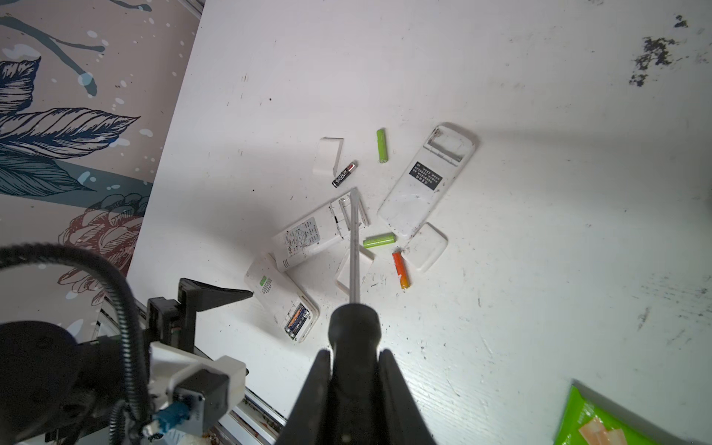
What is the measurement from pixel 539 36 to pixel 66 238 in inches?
35.92

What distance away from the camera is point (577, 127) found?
0.834 ft

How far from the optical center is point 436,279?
0.291 m

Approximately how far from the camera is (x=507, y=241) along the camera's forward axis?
0.872 ft

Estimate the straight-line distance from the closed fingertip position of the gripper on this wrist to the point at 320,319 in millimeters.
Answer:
275

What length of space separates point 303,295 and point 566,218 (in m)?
0.325

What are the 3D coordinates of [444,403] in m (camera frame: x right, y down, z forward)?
(0.096, 0.186, 0.268)

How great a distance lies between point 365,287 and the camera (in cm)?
32.9

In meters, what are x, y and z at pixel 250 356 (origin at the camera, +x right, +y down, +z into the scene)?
(-0.167, 0.205, 0.396)

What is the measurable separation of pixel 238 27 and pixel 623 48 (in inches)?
25.36

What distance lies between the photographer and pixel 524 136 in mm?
274

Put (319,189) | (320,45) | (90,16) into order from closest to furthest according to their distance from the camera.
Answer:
(319,189) → (320,45) → (90,16)

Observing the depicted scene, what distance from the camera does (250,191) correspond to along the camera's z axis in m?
0.449

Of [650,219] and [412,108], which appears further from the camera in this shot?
[412,108]

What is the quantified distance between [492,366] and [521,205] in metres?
0.159

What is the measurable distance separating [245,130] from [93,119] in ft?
1.214

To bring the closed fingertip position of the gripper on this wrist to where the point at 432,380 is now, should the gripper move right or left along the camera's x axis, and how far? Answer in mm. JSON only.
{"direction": "right", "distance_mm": 87}

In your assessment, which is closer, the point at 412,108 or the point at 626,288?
the point at 626,288

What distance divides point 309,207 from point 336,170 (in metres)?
0.067

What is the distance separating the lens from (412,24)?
357 millimetres

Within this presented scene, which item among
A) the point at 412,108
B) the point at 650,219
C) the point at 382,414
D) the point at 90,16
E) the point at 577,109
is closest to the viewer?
the point at 382,414

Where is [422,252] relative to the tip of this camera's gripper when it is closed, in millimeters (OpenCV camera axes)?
(81, -13, 203)

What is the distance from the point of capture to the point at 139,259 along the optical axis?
578 mm

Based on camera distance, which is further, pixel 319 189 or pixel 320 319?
pixel 319 189

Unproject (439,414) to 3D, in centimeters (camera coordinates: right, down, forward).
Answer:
(9.1, 19.7, 26.9)

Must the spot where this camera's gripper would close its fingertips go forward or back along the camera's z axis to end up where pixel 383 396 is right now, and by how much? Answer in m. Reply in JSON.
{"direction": "back", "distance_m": 0.030}

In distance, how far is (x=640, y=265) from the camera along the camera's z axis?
21.9cm
